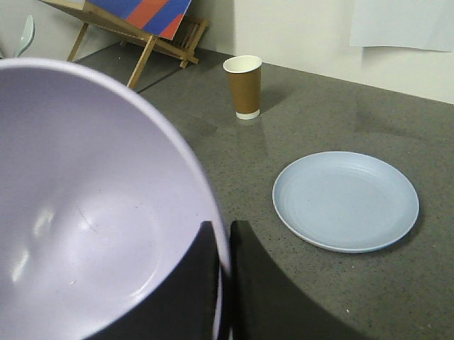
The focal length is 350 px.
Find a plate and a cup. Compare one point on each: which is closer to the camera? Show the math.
Plate: pixel (347, 202), depth ≈ 57.9 cm
Cup: pixel (243, 69), depth ≈ 82.7 cm
Comparison: 57.9 < 82.7
Closer: plate
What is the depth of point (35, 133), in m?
0.141
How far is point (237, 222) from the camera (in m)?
0.118
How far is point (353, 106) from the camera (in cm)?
81.7
